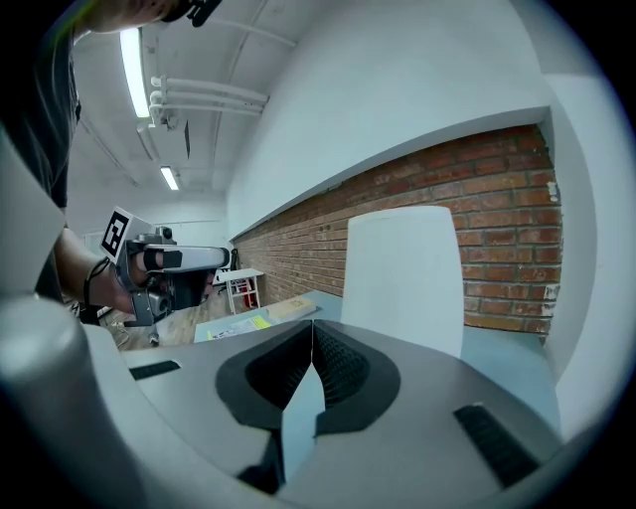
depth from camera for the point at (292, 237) 135.3 cm.
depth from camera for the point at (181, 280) 15.8 cm.
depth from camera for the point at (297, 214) 124.5 cm.
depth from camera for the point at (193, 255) 14.8 cm.
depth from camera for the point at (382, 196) 65.2 cm.
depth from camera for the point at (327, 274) 101.8 cm.
